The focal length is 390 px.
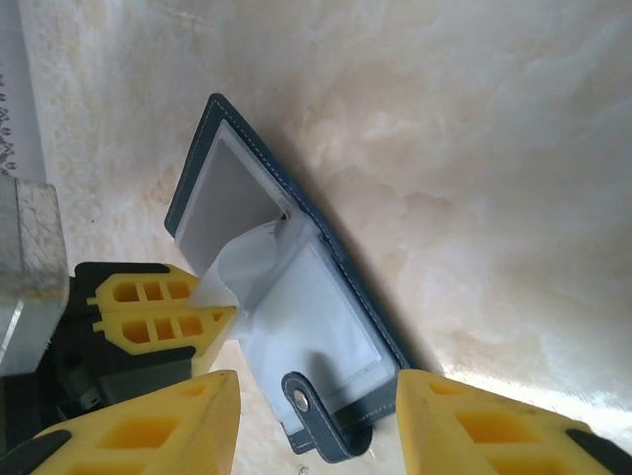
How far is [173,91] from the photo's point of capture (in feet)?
0.878

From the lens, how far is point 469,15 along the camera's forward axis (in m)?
0.116

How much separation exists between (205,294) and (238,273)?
18 mm

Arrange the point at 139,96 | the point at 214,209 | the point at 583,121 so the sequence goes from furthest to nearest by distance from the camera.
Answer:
the point at 139,96
the point at 214,209
the point at 583,121

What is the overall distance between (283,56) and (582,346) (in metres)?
0.161

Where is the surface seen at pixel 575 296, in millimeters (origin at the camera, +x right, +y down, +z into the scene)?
(70, 16, 105)

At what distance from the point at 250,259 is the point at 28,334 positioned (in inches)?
3.42

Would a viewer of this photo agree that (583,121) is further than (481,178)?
No

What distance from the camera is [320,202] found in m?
0.174

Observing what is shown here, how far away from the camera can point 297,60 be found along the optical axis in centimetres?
17.4

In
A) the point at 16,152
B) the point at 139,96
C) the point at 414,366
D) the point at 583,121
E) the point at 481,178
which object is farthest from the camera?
the point at 16,152

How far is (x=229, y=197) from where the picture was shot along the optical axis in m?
0.200

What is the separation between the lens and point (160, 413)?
0.070 m

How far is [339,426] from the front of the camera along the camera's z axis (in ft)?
0.538

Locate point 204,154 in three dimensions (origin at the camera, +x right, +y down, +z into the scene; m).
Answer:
(-0.060, -0.045, 0.210)

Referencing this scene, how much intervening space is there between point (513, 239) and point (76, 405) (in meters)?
0.158

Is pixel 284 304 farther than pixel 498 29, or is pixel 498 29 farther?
pixel 284 304

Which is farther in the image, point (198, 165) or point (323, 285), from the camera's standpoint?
point (198, 165)

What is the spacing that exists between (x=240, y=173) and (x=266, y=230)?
3.4 cm

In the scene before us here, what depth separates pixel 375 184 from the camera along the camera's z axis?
5.91 inches

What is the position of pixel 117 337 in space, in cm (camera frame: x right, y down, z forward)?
(-7.5, 3.8, 14.7)

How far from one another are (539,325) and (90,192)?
0.493m

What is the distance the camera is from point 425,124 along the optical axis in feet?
0.433
